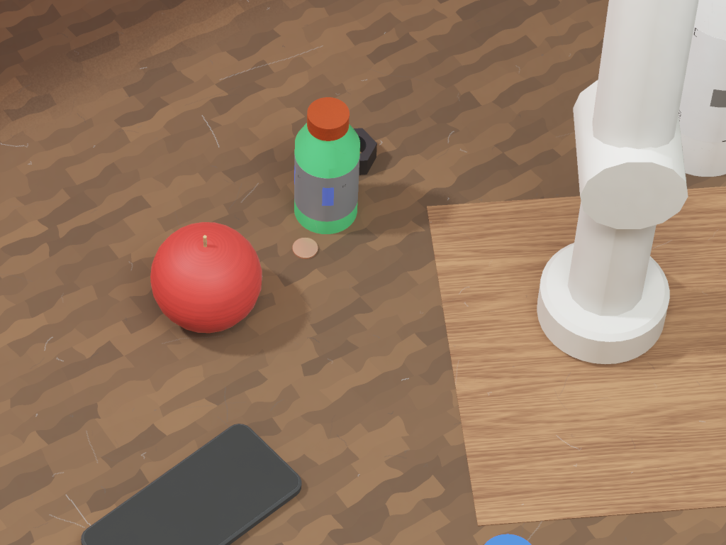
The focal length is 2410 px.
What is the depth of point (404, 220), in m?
1.787
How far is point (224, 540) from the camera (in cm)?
160.5
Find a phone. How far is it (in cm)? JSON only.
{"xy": [203, 496], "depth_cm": 162.6}
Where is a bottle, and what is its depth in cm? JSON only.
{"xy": [326, 168], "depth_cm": 171.7}
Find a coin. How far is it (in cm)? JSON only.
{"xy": [305, 248], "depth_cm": 176.6}
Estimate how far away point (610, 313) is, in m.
1.691
